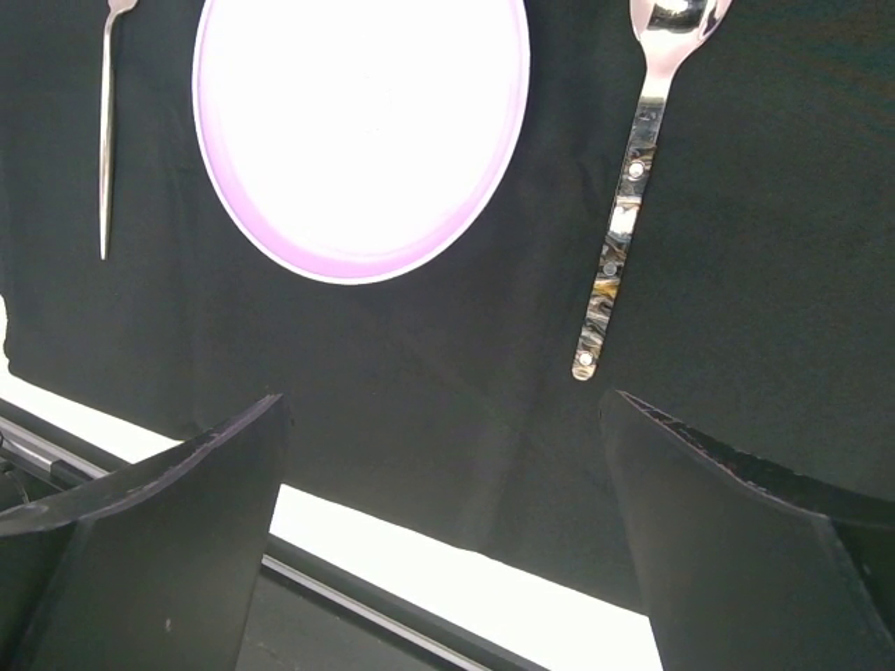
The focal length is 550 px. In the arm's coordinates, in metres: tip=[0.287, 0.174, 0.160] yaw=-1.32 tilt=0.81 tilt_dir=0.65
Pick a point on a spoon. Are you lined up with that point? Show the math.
Spoon: at (673, 28)
Spot straight below the gripper: (561, 334)
Error right in the picture ≈ 0.049 m
Error up in the picture ≈ 0.143 m
Picture right, in the arm's axes = (cos(yaw), sin(yaw)) = (cos(-1.32), sin(-1.32)) = (0.248, -0.969)
Picture up, in the arm's axes = (-sin(yaw), cos(yaw)) = (0.969, 0.248)
Move = error right × picture right + error up × picture up = 0.049 × (0.248, -0.969) + 0.143 × (0.969, 0.248) = (0.151, -0.012) m
New position = tip + move = (0.287, 0.174) + (0.151, -0.012) = (0.438, 0.162) m
Length of the move = √(0.151² + (-0.012)²) = 0.151 m
Lined up (within 0.02 m)? 0.151 ≥ 0.02, so no
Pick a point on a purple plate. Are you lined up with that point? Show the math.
Purple plate: at (358, 122)
Spot straight below the gripper: (561, 334)
Error right in the picture ≈ -0.117 m
Error up in the picture ≈ 0.118 m
Picture right, in the arm's axes = (cos(yaw), sin(yaw)) = (cos(-1.32), sin(-1.32)) = (0.248, -0.969)
Picture up, in the arm's axes = (-sin(yaw), cos(yaw)) = (0.969, 0.248)
Move = error right × picture right + error up × picture up = -0.117 × (0.248, -0.969) + 0.118 × (0.969, 0.248) = (0.085, 0.143) m
New position = tip + move = (0.287, 0.174) + (0.085, 0.143) = (0.372, 0.317) m
Length of the move = √(0.085² + 0.143²) = 0.166 m
Lined up (within 0.02 m)? 0.166 ≥ 0.02, so no
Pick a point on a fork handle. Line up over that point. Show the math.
Fork handle: at (650, 105)
Spot straight below the gripper: (561, 334)
Error right in the picture ≈ 0.041 m
Error up in the picture ≈ 0.111 m
Picture right, in the arm's axes = (cos(yaw), sin(yaw)) = (cos(-1.32), sin(-1.32)) = (0.248, -0.969)
Picture up, in the arm's axes = (-sin(yaw), cos(yaw)) = (0.969, 0.248)
Move = error right × picture right + error up × picture up = 0.041 × (0.248, -0.969) + 0.111 × (0.969, 0.248) = (0.118, -0.012) m
New position = tip + move = (0.287, 0.174) + (0.118, -0.012) = (0.405, 0.162) m
Length of the move = √(0.118² + (-0.012)²) = 0.119 m
Lined up before moving (within 0.02 m)? 0.119 ≥ 0.02, so no
